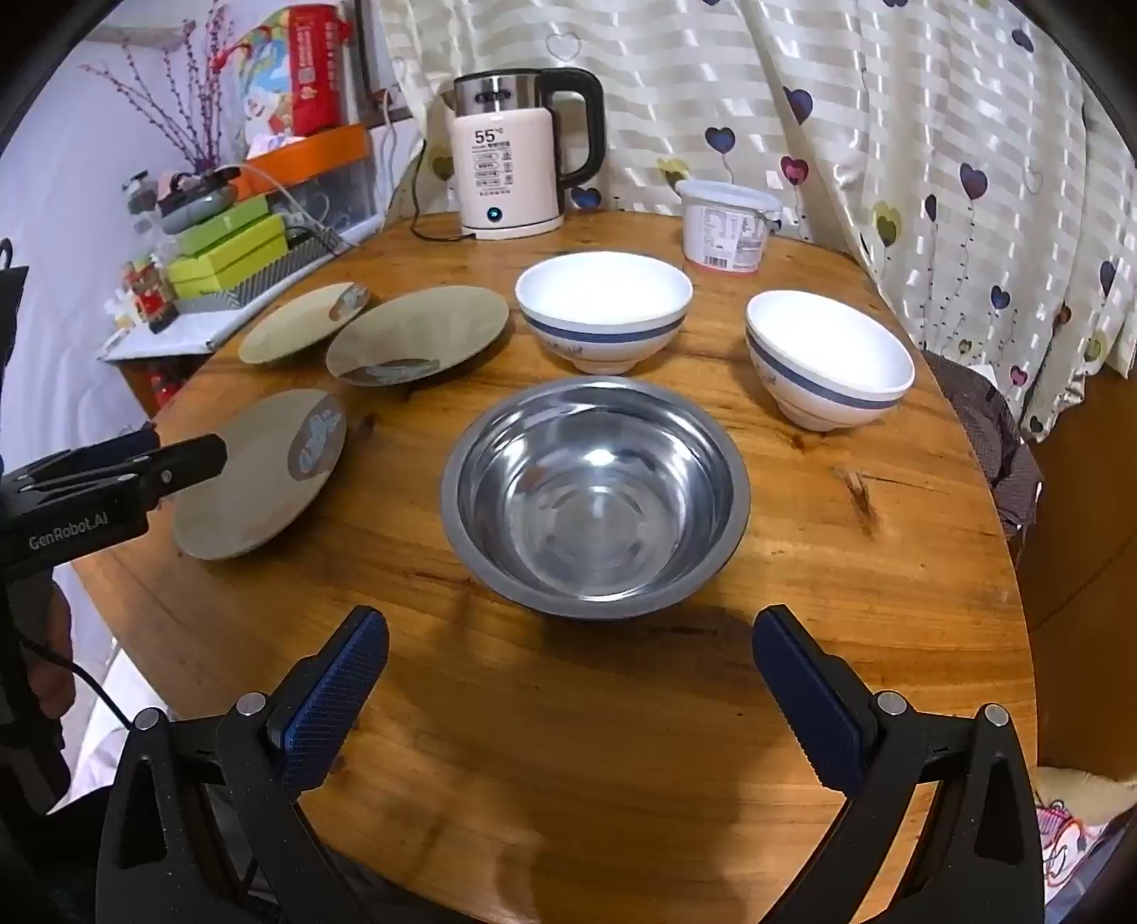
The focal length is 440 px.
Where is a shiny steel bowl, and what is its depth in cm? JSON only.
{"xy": [595, 498], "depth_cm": 21.5}
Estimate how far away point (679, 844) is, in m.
0.114
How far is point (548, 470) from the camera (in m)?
0.219
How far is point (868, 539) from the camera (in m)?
0.193
